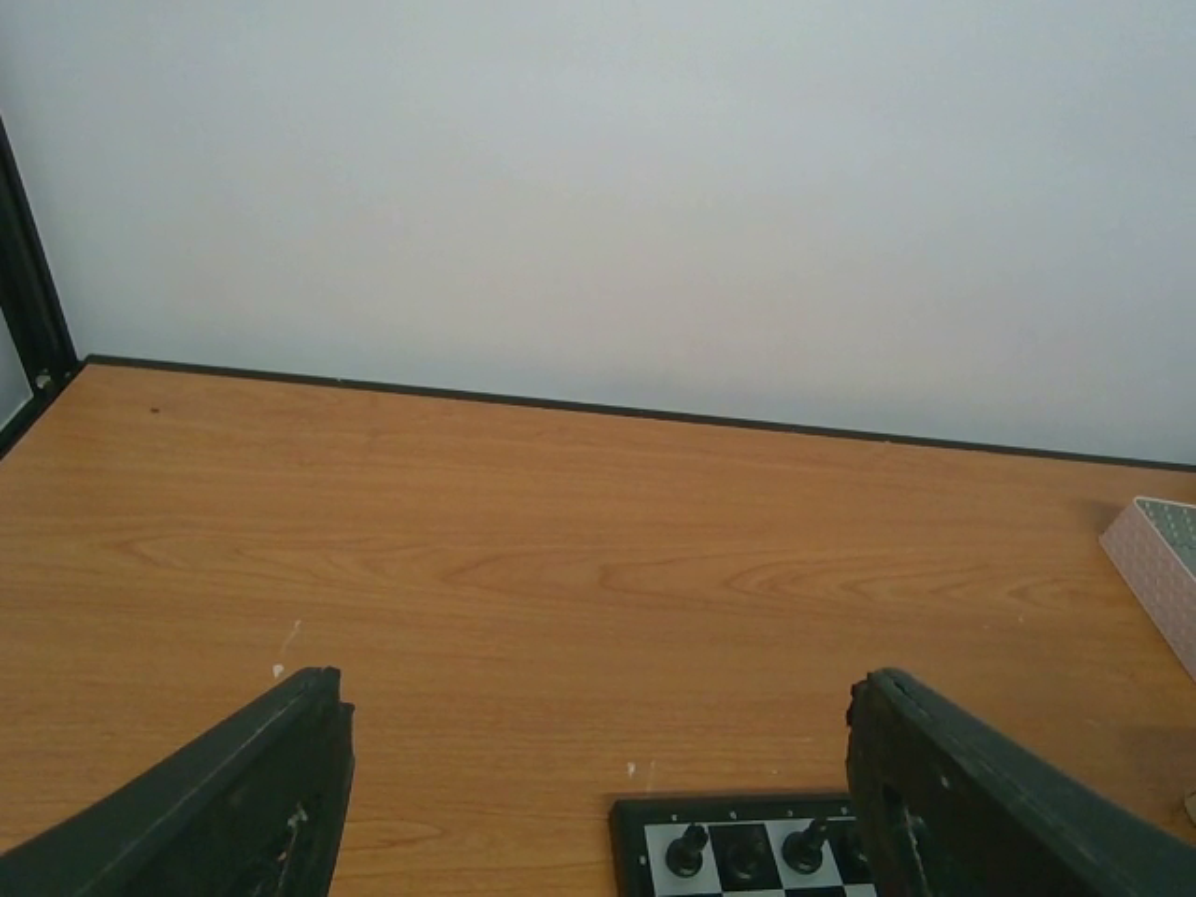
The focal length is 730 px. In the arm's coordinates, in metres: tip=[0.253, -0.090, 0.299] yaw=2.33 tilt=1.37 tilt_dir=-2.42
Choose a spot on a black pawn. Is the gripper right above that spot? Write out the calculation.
Black pawn: at (683, 858)
Spot straight below the gripper: below the image
Offset right in the image ≈ 0.091 m
Offset up in the image ≈ 0.109 m
Image right, in the arm's axes = (cos(yaw), sin(yaw)) = (cos(2.33), sin(2.33)) = (-0.688, 0.725)
Image up, in the arm's axes = (-sin(yaw), cos(yaw)) = (-0.725, -0.688)
Move = offset right × image right + offset up × image up = 0.091 × (-0.688, 0.725) + 0.109 × (-0.725, -0.688) = (-0.142, -0.009) m
Goal = tip + move = (0.253, -0.090) + (-0.142, -0.009) = (0.111, -0.099) m
Distance to move = √((-0.142)² + (-0.009)²) = 0.142 m
Lined up (within 0.02 m)? 0.142 ≥ 0.02, so no
